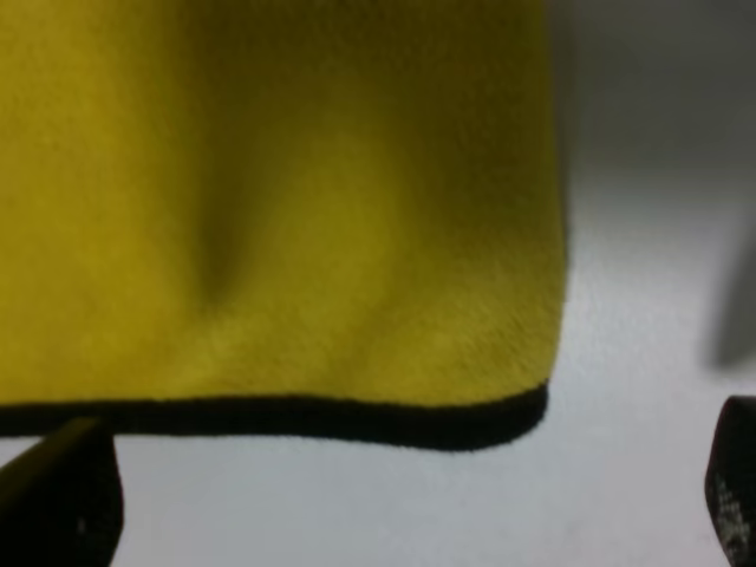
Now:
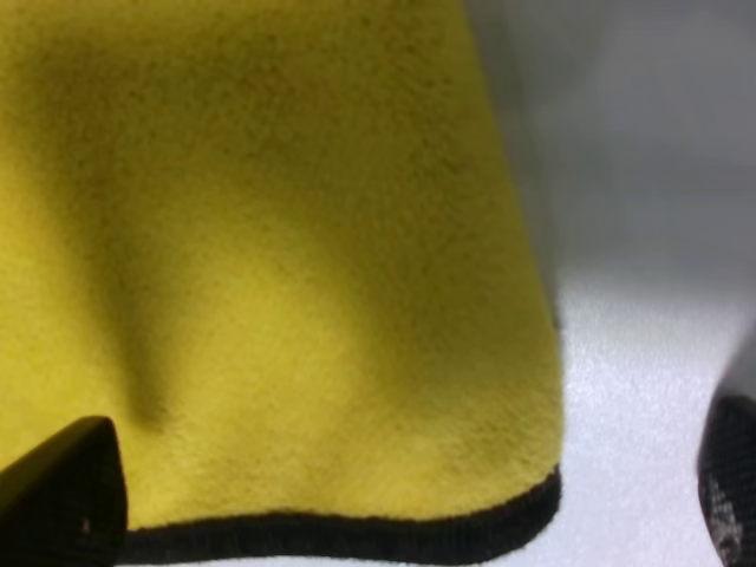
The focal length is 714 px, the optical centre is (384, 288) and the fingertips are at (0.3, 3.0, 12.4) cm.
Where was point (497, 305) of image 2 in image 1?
[523, 225]
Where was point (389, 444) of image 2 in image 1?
[411, 339]
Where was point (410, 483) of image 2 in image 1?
[424, 374]
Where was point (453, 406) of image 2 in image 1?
[471, 310]
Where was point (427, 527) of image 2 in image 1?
[432, 414]
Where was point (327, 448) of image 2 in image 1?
[352, 341]
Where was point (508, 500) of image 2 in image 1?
[505, 397]
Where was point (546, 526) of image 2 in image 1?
[531, 429]
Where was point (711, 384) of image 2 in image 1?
[700, 318]
